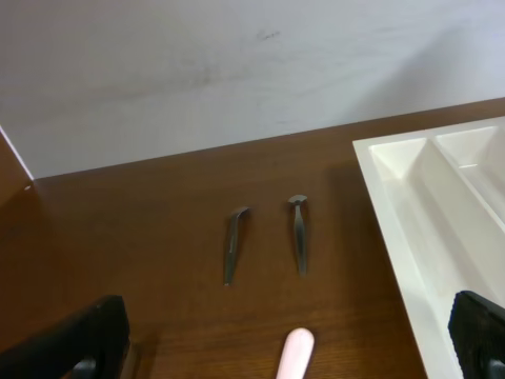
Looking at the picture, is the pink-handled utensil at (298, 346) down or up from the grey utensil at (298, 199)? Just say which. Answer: down
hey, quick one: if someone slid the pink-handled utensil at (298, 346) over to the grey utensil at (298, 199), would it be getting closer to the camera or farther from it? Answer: farther
